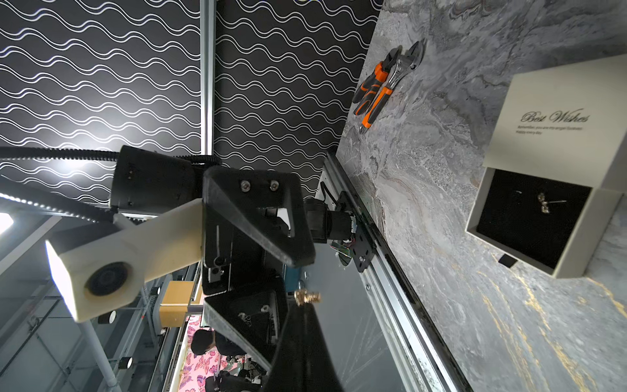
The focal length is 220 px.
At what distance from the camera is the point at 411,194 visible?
35.4 cm

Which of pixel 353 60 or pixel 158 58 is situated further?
pixel 353 60

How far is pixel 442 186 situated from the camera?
0.984 feet

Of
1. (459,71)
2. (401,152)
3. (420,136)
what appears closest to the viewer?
(459,71)

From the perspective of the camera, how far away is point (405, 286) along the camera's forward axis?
1.170ft

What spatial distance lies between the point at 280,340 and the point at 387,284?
367 mm

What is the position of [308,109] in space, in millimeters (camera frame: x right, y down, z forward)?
(13, -235, 671)

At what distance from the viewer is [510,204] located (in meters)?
0.20

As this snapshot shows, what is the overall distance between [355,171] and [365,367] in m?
0.39

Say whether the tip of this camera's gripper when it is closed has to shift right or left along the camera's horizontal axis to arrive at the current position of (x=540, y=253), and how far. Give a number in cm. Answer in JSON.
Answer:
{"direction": "right", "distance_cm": 19.6}

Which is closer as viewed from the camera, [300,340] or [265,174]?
[300,340]

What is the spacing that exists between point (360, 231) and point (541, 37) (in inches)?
14.21

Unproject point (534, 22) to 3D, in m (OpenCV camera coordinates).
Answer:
(0.227, -0.155, 0.215)

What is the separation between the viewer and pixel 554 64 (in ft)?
0.65

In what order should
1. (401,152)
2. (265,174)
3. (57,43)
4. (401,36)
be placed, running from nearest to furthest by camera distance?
(265,174) < (401,152) < (401,36) < (57,43)

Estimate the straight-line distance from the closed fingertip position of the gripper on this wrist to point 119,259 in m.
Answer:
0.11

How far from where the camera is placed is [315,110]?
676 millimetres

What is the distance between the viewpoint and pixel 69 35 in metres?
0.49

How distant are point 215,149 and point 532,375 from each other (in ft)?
2.43

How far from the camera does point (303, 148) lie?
73.7 centimetres

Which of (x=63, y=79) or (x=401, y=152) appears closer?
(x=401, y=152)

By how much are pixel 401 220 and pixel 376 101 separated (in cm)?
23.8

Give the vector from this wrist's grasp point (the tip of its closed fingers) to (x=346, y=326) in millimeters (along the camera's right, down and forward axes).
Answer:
(99, 239, 410)

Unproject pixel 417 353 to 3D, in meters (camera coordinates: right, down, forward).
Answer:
(0.161, 0.213, 0.309)

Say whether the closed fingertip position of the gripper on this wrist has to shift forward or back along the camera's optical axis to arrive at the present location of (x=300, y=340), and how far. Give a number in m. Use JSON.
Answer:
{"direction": "back", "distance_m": 0.025}

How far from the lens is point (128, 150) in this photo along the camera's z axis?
17.8 cm

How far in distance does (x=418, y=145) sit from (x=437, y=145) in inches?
1.52
